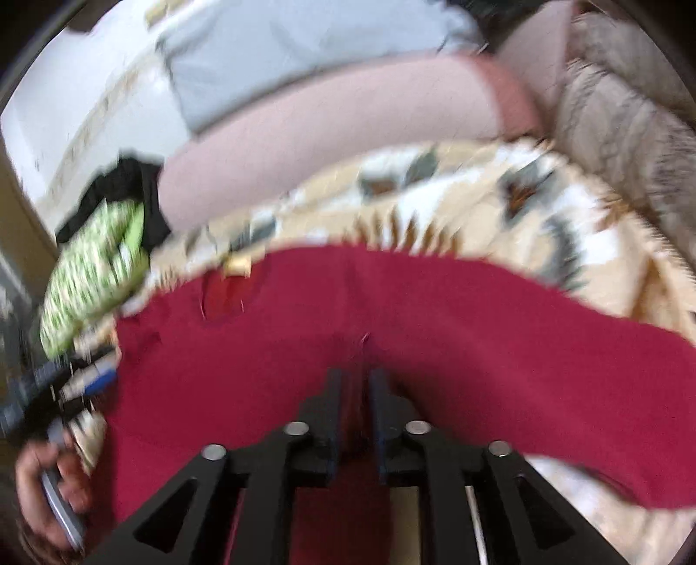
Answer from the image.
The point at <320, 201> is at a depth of 35.2 cm.
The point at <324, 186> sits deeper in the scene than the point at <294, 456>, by 27.5 cm.
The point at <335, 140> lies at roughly 33.4 cm from the camera.
